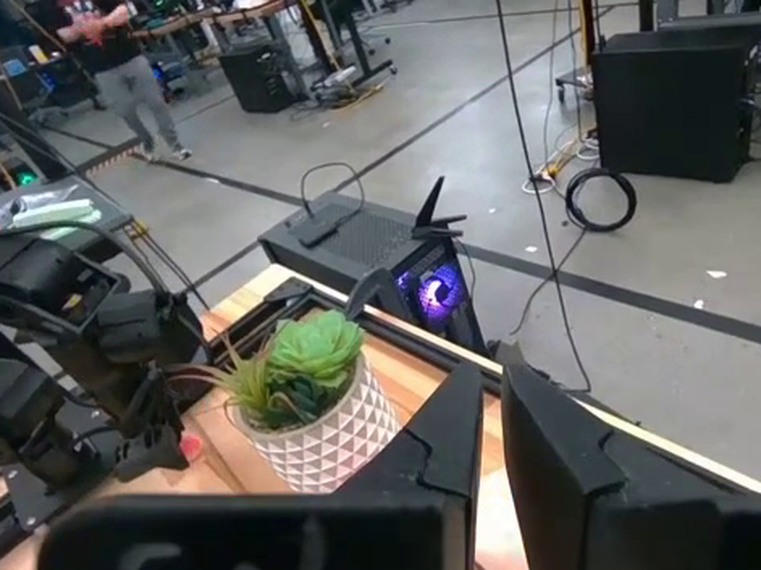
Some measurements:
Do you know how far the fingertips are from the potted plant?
14.9 inches
